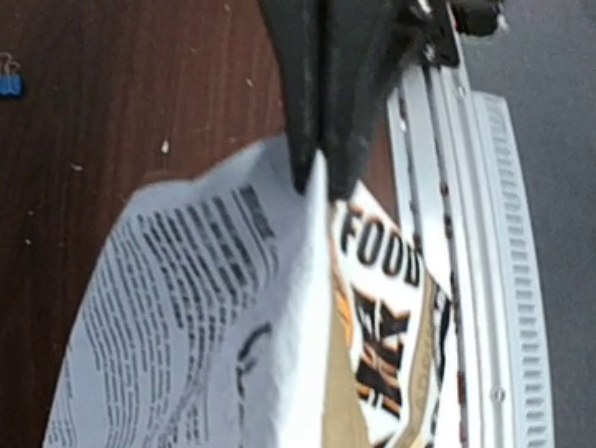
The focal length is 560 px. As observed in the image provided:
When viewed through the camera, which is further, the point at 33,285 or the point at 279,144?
the point at 33,285

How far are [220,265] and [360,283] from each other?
49 mm

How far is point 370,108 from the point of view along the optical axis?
143 millimetres

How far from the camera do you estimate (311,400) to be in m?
0.109

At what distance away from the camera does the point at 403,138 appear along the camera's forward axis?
0.466m

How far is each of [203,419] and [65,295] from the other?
23.0 centimetres

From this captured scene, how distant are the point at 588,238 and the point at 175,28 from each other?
1.369ft

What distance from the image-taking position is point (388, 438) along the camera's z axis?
18.4cm

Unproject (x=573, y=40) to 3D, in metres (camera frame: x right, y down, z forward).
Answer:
(0.329, -0.220, 0.587)

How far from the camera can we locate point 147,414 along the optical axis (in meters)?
0.190

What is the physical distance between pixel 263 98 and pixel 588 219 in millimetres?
319

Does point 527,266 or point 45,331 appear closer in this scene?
point 45,331

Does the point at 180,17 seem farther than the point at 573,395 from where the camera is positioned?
Yes

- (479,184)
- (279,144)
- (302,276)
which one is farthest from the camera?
(479,184)

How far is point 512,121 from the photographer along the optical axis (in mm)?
505

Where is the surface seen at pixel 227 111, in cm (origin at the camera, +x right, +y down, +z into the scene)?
(-5.6, -9.0, 43.7)

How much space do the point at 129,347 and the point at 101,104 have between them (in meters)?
0.269

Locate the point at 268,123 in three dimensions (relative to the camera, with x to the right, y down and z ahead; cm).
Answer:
(-2.3, -8.0, 44.0)

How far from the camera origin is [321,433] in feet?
0.350

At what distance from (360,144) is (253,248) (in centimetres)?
5.2

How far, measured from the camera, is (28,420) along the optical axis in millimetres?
312

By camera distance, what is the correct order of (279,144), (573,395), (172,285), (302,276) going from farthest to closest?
1. (573,395)
2. (172,285)
3. (279,144)
4. (302,276)

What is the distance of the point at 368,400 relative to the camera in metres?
0.178
